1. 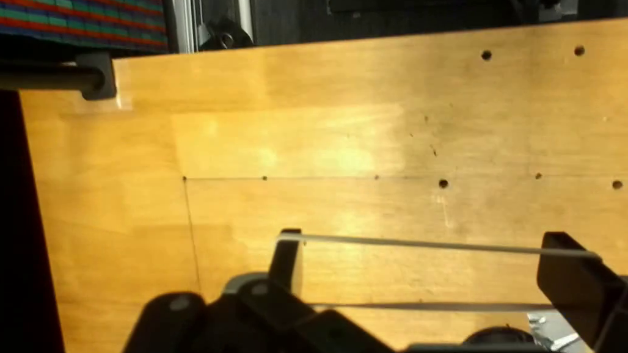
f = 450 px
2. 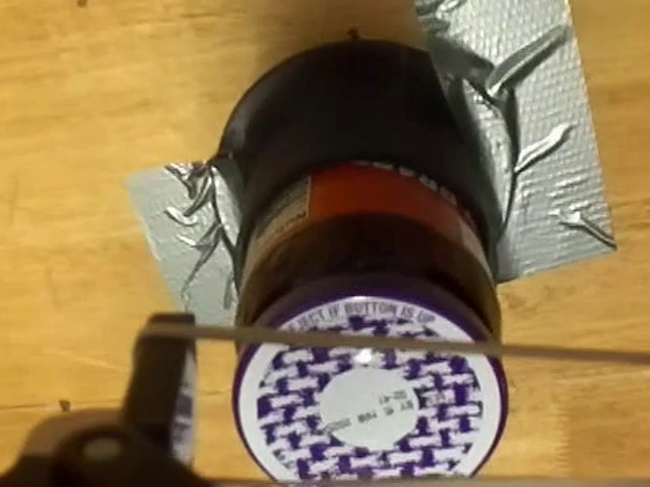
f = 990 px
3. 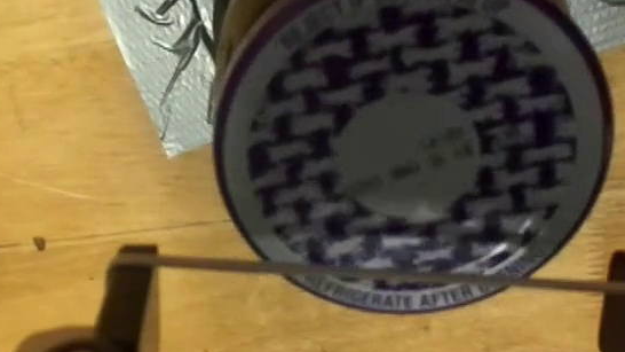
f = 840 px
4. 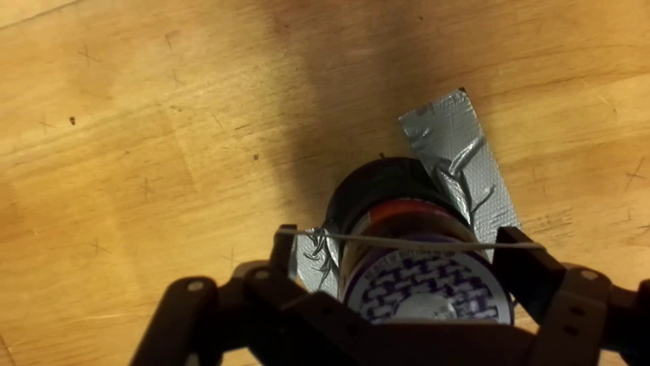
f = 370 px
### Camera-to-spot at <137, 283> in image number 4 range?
Roughly 30.8cm.

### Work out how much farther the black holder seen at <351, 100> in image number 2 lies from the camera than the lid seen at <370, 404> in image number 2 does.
Roughly 7.4cm.

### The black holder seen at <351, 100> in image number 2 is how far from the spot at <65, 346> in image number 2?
Best guess: 16.6cm.

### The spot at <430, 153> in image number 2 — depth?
Somewhere near 29.9cm.

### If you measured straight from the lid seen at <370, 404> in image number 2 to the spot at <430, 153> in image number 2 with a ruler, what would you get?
Approximately 8.9cm.

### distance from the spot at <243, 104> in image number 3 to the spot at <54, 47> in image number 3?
The distance is about 16.1cm.

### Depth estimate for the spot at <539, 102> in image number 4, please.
25.7cm.

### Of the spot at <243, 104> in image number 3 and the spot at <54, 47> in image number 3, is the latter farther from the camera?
yes

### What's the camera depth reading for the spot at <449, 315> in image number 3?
I'd estimate 33.3cm.

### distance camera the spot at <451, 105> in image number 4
Estimated at 26.2cm.

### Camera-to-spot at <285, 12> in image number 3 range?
Roughly 13.4cm.

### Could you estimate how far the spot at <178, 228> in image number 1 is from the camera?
Estimated at 56.4cm.

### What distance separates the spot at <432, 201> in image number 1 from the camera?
It's 46.6cm away.

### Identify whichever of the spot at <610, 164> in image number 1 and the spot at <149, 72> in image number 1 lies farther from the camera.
The spot at <149, 72> in image number 1.

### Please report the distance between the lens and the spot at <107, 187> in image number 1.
Its depth is about 58.3cm.

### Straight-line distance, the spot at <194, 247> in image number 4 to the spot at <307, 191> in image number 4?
Close to 10.3cm.

